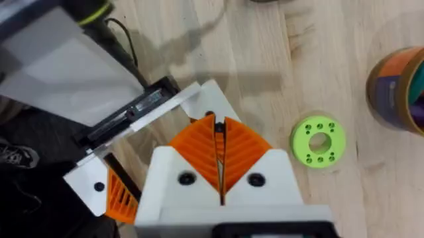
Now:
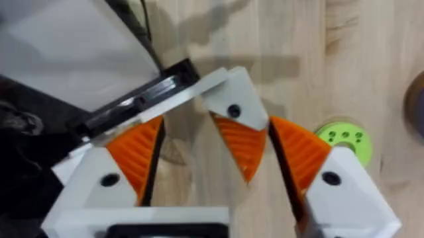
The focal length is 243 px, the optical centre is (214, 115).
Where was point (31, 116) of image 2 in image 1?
[26, 149]
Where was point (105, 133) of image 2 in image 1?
[105, 144]
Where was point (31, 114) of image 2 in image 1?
[26, 147]
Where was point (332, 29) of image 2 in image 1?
[293, 37]
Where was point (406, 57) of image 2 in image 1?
[361, 53]
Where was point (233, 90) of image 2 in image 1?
[207, 100]
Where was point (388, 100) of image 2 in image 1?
[352, 91]
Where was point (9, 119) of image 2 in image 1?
[5, 155]
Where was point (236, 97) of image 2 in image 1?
[210, 105]
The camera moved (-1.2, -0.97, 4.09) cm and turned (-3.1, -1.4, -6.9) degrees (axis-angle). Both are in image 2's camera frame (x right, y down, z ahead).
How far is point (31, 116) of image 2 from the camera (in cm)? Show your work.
In image 1: (26, 149)
Lens distortion: small
Corrected for the turn = (26, 149) rotated by (3.1, 1.4, 6.9) degrees = (34, 113)
Disparity in x = 34 - 31 = 3 px, too small to triangulate
Estimated depth ≈ 129.2 cm
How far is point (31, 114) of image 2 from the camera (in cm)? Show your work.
In image 1: (26, 147)
Lens distortion: small
Corrected for the turn = (26, 147) rotated by (3.1, 1.4, 6.9) degrees = (34, 111)
Disparity in x = 34 - 31 = 3 px, too small to triangulate
Estimated depth ≈ 130.1 cm
